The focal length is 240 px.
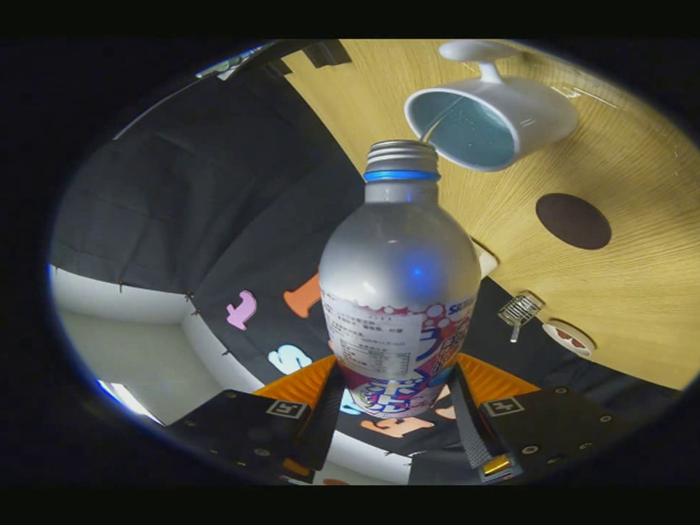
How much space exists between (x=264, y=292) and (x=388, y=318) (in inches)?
35.41

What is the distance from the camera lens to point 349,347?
94 mm

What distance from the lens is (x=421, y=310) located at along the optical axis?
0.239ft

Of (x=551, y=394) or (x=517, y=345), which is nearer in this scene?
(x=551, y=394)

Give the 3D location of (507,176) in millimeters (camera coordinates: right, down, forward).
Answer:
(145, -97, 177)

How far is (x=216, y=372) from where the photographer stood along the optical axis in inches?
42.18

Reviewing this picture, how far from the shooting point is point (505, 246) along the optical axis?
1.016 ft

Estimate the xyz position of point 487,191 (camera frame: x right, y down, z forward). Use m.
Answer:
(0.154, -0.097, 0.231)

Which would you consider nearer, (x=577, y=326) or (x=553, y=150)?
(x=553, y=150)

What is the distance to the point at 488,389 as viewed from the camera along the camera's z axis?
0.078 m

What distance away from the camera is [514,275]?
1.205 ft

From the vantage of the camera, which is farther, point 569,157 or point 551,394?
point 569,157

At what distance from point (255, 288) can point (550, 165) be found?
0.968 m

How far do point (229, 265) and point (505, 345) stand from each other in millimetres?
1130

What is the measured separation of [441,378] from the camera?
0.324 feet

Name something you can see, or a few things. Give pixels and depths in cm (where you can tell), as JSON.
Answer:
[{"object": "small white round dish", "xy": [569, 340]}, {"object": "white cup", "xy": [491, 121]}, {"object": "silver metal bottle", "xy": [401, 270], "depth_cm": 7.2}, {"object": "wooden table", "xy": [644, 292]}, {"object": "dark brown round coaster", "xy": [573, 221], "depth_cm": 13.6}]

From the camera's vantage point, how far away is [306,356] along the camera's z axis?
2.785ft

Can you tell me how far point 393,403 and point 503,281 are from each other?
1.523ft
